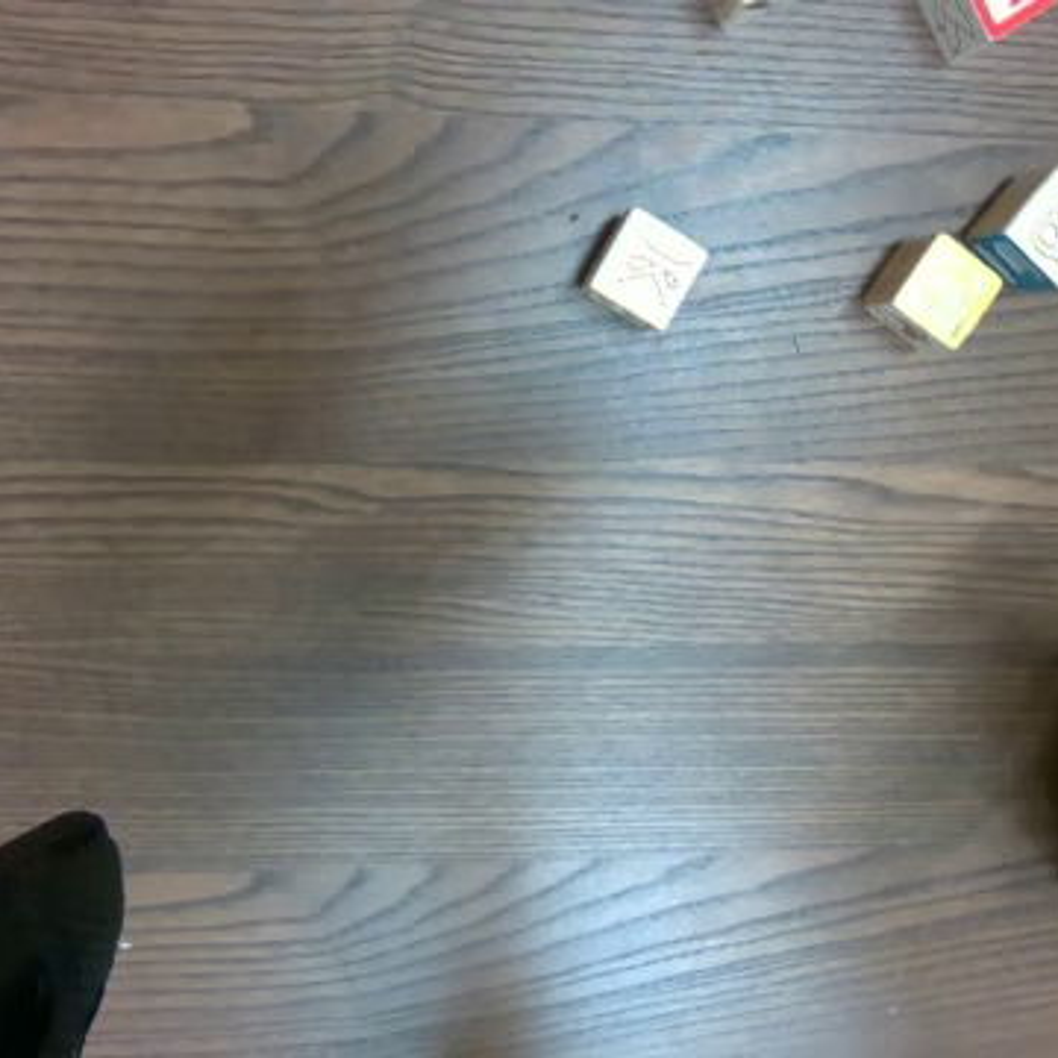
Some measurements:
Prompt: Which object has less sideways clearance from the picture's right border, the pale cream wooden cube at pixel x=650, y=263 or the yellow wooden cube at pixel x=933, y=295?
Response: the yellow wooden cube

Prompt: A cursor meant for the yellow wooden cube at pixel x=933, y=295 was placed on the pale cream wooden cube at pixel x=650, y=263 by mistake. Which direction, as seen in this photo, corrects it: left or right?
Response: right

